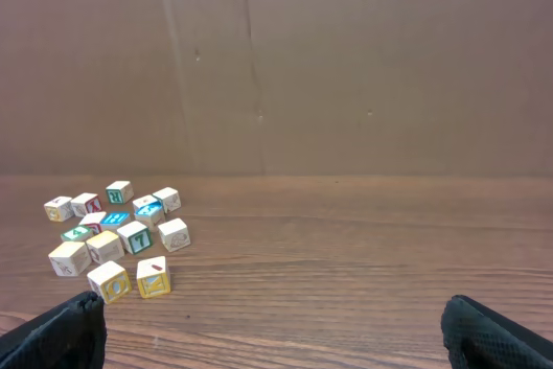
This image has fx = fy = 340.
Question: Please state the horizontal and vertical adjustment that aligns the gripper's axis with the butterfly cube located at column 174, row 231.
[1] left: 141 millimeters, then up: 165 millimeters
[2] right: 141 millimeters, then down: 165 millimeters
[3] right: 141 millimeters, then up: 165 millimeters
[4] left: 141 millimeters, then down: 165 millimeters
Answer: 4

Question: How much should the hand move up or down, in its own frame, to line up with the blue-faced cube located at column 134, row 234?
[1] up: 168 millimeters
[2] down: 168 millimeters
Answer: 2

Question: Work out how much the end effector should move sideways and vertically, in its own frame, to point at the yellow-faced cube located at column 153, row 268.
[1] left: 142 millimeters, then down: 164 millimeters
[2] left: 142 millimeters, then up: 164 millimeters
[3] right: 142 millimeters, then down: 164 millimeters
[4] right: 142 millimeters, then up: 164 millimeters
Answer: 1

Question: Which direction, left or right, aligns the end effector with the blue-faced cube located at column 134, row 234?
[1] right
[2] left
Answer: 2

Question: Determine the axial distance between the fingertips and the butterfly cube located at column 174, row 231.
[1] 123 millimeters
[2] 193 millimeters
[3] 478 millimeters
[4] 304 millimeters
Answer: 4

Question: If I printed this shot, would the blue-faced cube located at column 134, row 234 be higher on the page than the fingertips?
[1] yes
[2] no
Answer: 1

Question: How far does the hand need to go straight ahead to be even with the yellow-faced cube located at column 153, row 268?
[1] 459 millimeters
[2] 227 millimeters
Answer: 2

